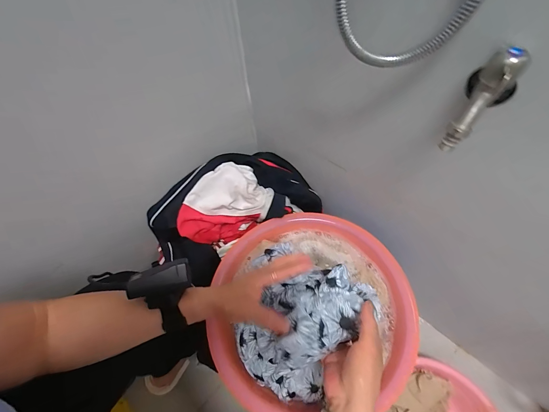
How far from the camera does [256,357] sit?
454 mm

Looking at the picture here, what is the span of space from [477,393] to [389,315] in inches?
12.01

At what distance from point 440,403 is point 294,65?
80.5 centimetres

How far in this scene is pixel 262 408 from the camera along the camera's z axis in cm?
42.7

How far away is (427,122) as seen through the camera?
39.8 centimetres

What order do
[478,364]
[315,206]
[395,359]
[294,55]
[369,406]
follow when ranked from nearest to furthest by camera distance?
[369,406]
[395,359]
[294,55]
[315,206]
[478,364]

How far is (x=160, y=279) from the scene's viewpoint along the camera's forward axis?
328mm

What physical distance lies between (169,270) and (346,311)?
0.223 m

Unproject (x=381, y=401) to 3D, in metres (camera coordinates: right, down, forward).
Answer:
(0.155, 0.284, 0.412)

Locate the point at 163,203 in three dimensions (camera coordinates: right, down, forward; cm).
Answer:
(-22.1, -0.4, 56.4)

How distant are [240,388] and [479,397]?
0.506m

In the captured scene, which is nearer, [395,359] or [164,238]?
[395,359]

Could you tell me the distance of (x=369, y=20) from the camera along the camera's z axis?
315mm

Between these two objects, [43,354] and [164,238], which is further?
[164,238]

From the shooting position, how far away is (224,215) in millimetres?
562

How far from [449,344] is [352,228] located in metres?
0.453

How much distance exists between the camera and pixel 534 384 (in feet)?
1.944

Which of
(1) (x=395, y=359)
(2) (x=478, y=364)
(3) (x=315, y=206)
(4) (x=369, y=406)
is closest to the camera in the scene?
(4) (x=369, y=406)

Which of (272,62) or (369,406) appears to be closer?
(369,406)

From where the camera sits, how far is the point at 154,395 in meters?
0.669

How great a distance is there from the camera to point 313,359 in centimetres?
35.8

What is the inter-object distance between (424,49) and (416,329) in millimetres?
392

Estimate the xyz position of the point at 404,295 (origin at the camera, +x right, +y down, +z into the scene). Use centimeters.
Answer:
(21.7, 15.0, 47.5)
